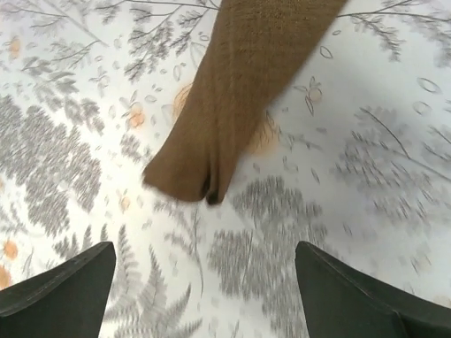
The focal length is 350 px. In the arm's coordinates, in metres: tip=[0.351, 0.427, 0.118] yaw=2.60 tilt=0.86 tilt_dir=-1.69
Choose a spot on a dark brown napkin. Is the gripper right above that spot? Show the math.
Dark brown napkin: pixel (266, 29)
Where the gripper would land: (263, 221)
Error right in the picture ≈ 0.014 m
Error up in the picture ≈ 0.102 m
Picture right, in the arm's axes = (cos(yaw), sin(yaw)) = (cos(2.60), sin(2.60)) = (-0.857, 0.516)
Picture up, in the arm's axes = (-sin(yaw), cos(yaw)) = (-0.516, -0.857)
Move = error right × picture right + error up × picture up = 0.014 × (-0.857, 0.516) + 0.102 × (-0.516, -0.857) = (-0.065, -0.080) m
Target = tip + move = (0.351, 0.427) + (-0.065, -0.080) = (0.286, 0.347) m
Length of the move = √((-0.065)² + (-0.080)²) = 0.103 m
Lined up (within 0.02 m)? 0.103 ≥ 0.02, so no
